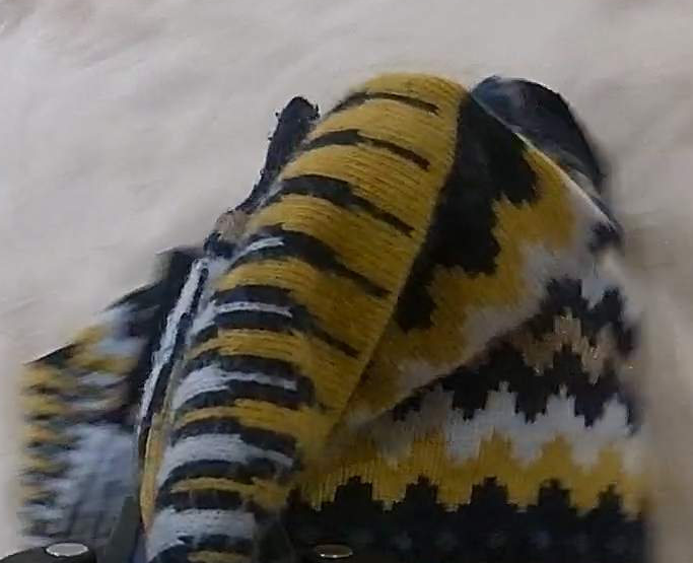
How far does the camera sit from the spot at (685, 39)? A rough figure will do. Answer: 277 millimetres
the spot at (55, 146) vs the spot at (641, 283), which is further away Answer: The spot at (55, 146)
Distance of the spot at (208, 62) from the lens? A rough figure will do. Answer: 355 millimetres
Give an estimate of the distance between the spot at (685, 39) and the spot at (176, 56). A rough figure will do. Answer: 241 millimetres
